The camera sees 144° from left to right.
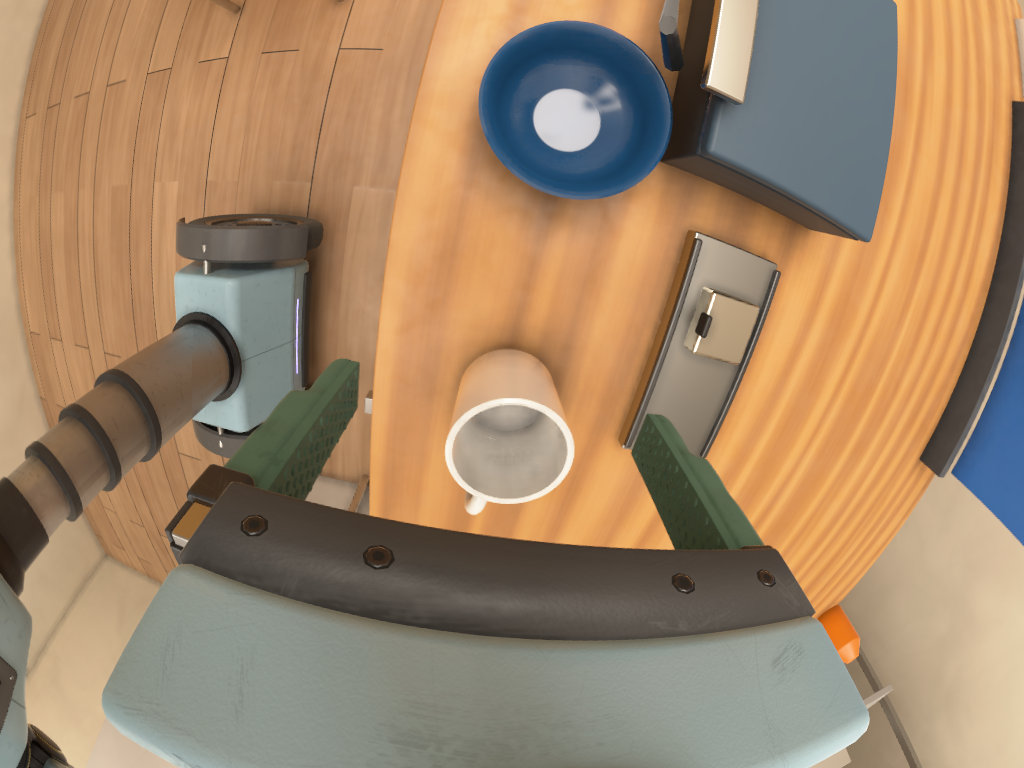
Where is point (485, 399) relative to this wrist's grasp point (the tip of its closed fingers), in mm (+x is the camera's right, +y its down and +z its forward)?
(-11, -2, 72)

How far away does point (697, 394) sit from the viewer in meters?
0.304

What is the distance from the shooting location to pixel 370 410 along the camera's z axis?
0.858 meters

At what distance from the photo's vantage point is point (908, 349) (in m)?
0.309

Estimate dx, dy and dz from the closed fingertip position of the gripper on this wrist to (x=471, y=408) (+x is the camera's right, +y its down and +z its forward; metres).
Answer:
(-0.019, 0.003, 0.070)

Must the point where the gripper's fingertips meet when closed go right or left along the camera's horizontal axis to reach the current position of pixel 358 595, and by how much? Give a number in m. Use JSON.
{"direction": "left", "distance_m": 0.018}

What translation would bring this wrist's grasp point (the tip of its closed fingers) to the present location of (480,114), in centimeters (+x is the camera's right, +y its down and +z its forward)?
(-1.4, -15.5, 3.3)

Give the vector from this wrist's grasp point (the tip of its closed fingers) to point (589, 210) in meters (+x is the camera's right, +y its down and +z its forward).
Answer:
(0.056, -0.128, 0.104)

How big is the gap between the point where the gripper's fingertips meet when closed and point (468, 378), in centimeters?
12.4

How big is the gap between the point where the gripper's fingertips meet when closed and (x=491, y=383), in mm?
90

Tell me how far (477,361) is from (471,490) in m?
0.093

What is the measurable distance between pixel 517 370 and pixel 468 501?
9.9 cm

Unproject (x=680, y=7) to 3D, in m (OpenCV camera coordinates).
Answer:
(0.121, -0.271, 0.186)

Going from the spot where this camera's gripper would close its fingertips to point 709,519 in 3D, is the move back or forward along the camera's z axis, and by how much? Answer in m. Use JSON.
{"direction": "back", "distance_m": 0.052}

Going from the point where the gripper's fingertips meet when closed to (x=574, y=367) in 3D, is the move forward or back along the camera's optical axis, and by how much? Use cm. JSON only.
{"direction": "forward", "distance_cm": 15.4}

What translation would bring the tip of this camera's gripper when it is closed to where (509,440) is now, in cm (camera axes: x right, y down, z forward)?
(0.1, 3.3, 15.7)

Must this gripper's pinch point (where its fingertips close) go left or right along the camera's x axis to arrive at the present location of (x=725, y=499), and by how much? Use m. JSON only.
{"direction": "right", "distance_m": 0.067}

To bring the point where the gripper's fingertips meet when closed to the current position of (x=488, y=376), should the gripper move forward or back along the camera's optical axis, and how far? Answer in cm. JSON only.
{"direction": "forward", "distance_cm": 10.1}

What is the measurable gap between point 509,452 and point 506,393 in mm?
83

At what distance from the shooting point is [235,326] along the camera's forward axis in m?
0.657
